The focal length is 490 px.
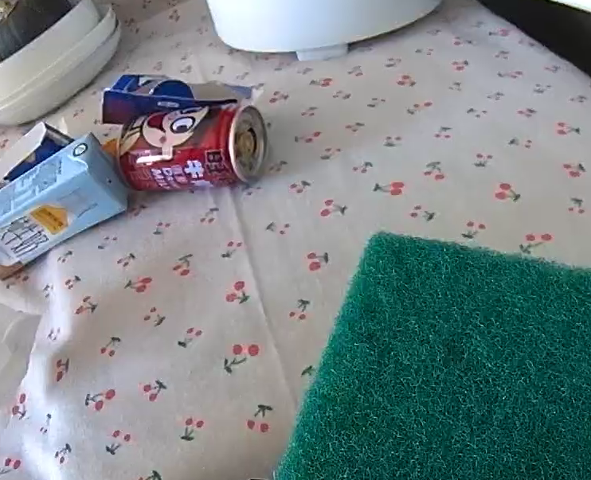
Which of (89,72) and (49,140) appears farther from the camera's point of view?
(89,72)

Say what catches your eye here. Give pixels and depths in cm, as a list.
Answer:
- green scouring sponge [454, 454]: 9.6 cm

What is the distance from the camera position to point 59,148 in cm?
35.4

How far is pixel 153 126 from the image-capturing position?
1.122ft

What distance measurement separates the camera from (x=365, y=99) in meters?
0.391

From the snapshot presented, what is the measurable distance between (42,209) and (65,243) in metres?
0.036

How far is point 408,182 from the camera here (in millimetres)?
315

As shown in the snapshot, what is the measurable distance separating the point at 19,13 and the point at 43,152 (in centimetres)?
30.4

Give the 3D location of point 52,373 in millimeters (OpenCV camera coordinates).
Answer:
(-141, 69, 297)

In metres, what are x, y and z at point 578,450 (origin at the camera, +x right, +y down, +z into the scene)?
(0.051, 0.038, 0.090)

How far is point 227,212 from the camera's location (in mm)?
339

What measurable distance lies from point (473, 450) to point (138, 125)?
0.305 m

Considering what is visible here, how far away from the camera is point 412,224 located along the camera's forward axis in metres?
0.291

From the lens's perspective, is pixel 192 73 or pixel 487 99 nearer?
pixel 487 99

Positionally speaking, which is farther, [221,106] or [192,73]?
[192,73]

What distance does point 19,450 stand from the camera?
0.909ft

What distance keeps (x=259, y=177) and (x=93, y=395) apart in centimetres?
16.2

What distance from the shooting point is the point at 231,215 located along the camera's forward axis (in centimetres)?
33.6
